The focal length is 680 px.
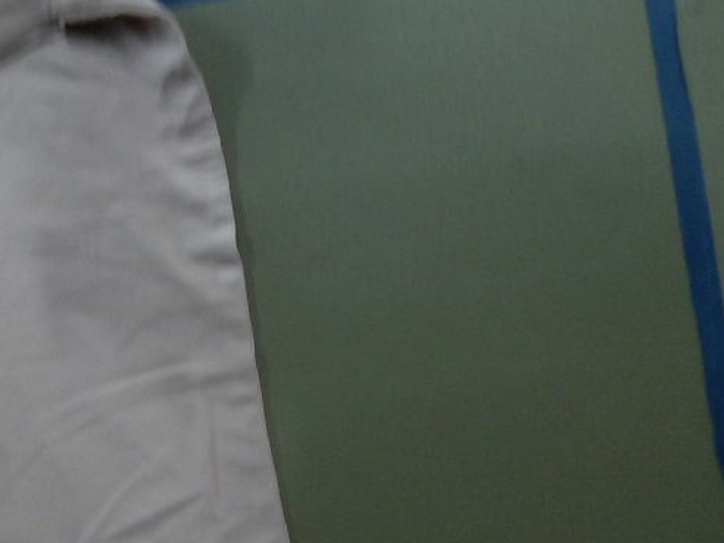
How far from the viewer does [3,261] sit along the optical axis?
0.802 ft

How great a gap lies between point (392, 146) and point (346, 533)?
0.134m

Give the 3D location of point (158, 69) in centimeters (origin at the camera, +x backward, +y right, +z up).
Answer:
(-24.3, -7.4, 7.4)

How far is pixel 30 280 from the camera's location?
24.4cm

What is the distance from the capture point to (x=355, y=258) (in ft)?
0.779

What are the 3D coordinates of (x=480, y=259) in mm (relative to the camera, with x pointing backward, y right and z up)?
(-234, 40, 4)

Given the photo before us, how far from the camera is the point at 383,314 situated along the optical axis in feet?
0.776

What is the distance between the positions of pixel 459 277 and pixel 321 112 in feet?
0.248

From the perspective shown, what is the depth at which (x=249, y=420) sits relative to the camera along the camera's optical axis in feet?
0.786

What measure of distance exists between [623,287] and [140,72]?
186 mm

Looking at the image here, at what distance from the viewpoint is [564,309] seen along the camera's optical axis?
232mm

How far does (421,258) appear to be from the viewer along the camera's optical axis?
9.27 inches

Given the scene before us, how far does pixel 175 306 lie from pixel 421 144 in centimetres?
10.4

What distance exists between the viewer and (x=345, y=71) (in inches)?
9.37

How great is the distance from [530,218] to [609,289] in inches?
1.38

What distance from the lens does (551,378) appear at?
0.232 meters

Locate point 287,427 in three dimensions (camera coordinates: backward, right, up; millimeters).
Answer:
(-239, -26, -54)

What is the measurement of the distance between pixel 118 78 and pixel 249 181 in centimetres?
6.3
